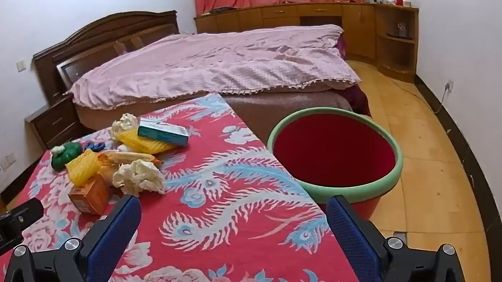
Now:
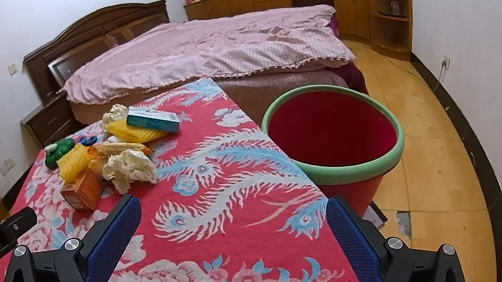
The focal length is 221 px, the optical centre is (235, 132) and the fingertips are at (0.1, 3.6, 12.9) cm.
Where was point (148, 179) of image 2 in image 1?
[157, 190]
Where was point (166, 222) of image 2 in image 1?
[173, 231]
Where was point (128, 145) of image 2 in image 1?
[139, 156]
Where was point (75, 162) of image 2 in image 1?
[85, 167]
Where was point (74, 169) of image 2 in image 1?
[84, 174]
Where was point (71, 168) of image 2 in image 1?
[81, 173]
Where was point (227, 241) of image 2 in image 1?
[231, 252]
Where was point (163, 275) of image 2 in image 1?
[169, 281]
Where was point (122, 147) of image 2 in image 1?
[133, 157]
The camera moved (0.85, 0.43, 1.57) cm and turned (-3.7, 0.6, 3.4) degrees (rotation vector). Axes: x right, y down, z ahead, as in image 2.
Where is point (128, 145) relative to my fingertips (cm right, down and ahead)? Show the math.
Match in image 1: (139, 156)
Lens distortion: too large to triangulate
Depth by eye ≈ 29.1 cm
Right of the camera ≈ -15.3 cm
Down from the camera ≈ 1.9 cm
From the fingertips = (right, down, depth) − fingertips = (-15.3, 1.9, 29.1) − (0.1, 3.6, 12.9) = (-15.4, -1.7, 16.2) cm
Would the fingertips close on that exact spot? no
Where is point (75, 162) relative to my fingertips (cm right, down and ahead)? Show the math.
Match in image 1: (85, 167)
Lens distortion: too large to triangulate
Depth by eye ≈ 24.9 cm
Right of the camera ≈ -22.5 cm
Down from the camera ≈ 4.1 cm
From the fingertips = (right, down, depth) − fingertips = (-22.5, 4.1, 24.9) − (0.1, 3.6, 12.9) = (-22.6, 0.5, 12.0) cm
Would the fingertips close on that exact spot? no
